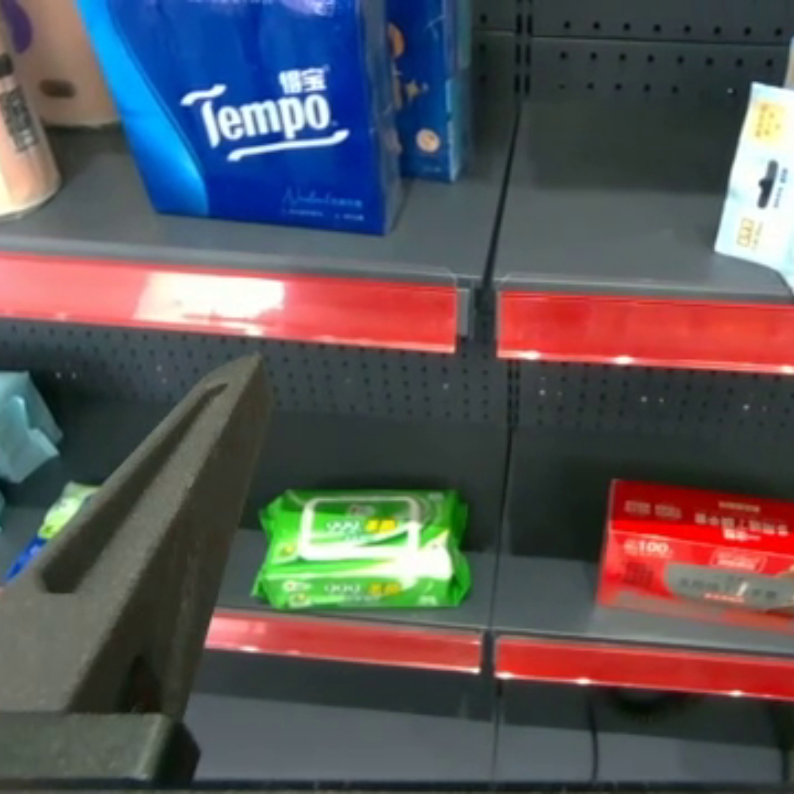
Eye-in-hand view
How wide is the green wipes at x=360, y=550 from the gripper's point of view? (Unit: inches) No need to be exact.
4 in
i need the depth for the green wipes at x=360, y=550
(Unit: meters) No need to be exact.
0.66 m
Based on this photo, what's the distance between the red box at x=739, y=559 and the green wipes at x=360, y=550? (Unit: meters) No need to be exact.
0.34 m
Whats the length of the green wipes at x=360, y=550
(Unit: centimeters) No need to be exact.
18 cm
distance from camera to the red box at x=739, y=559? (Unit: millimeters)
636 mm
